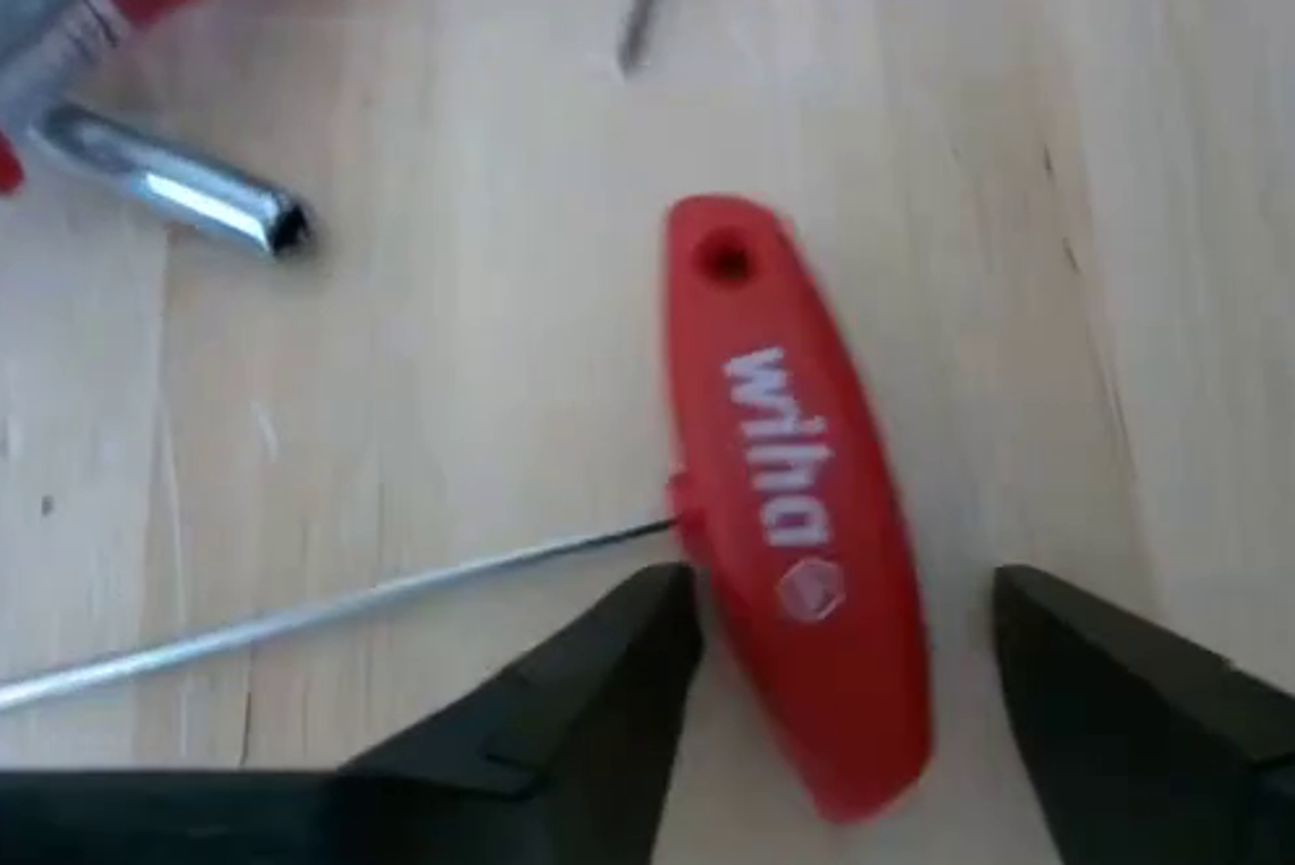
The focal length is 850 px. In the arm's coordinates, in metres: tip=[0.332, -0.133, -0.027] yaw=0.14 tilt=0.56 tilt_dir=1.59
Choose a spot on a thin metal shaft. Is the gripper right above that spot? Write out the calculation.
Thin metal shaft: at (121, 665)
Going straight down, the gripper lands at: (842, 602)
Error right in the image ≈ -0.085 m
Error up in the image ≈ -0.007 m
Image right, in the arm's axes = (cos(yaw), sin(yaw)) = (cos(0.14), sin(0.14)) = (0.990, 0.140)
Image up, in the arm's axes = (-sin(yaw), cos(yaw)) = (-0.140, 0.990)
Move = error right * image right + error up * image up = -0.085 * (0.990, 0.140) + (-0.007) * (-0.140, 0.990) = (-0.083, -0.019) m
Target = tip + move = (0.332, -0.133) + (-0.083, -0.019) = (0.249, -0.152) m
Length of the move = sqrt((-0.083)^2 + (-0.019)^2) = 0.085 m
Lined up (within 0.02 m)? 0.085 >= 0.02, so no
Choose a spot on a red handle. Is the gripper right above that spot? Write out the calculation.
Red handle: at (784, 492)
Going straight down, the gripper lands at: (842, 602)
Error right in the image ≈ -0.010 m
Error up in the image ≈ 0.010 m
Image right, in the arm's axes = (cos(yaw), sin(yaw)) = (cos(0.14), sin(0.14)) = (0.990, 0.140)
Image up, in the arm's axes = (-sin(yaw), cos(yaw)) = (-0.140, 0.990)
Move = error right * image right + error up * image up = -0.010 * (0.990, 0.140) + 0.010 * (-0.140, 0.990) = (-0.011, 0.009) m
Target = tip + move = (0.332, -0.133) + (-0.011, 0.009) = (0.321, -0.124) m
Length of the move = sqrt((-0.011)^2 + 0.009^2) = 0.014 m
Lined up (within 0.02 m)? 0.014 < 0.02, so yes
